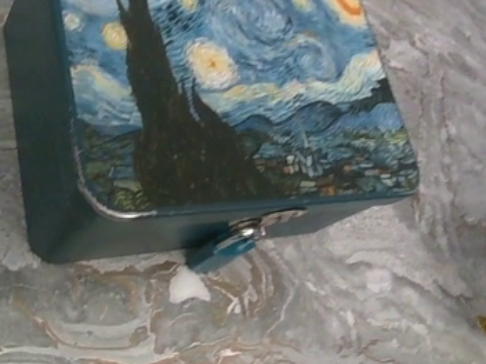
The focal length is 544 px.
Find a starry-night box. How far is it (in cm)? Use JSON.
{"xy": [213, 69], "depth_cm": 21.7}
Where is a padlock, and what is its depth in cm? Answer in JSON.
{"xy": [236, 237], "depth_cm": 24.1}
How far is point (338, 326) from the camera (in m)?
0.302
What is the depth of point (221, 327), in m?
0.261
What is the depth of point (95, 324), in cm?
22.8
